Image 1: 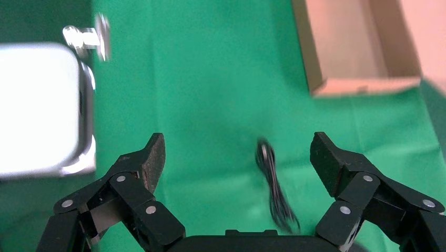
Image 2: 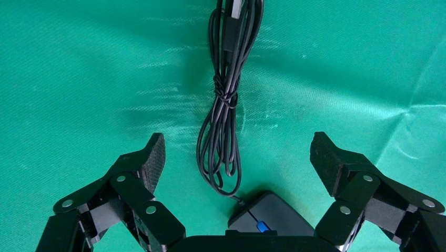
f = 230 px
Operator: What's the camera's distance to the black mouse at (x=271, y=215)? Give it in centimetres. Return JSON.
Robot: {"answer_cm": 19.3}
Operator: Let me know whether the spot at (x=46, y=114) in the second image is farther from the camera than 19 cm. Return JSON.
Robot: {"answer": false}
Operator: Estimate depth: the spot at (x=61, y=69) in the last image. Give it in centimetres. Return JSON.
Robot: {"answer_cm": 13.2}
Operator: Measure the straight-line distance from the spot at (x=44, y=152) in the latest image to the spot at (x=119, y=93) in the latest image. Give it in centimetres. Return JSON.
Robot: {"answer_cm": 6.2}
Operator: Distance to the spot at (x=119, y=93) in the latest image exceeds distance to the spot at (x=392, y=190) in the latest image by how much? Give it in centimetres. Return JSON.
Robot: {"answer_cm": 4.9}
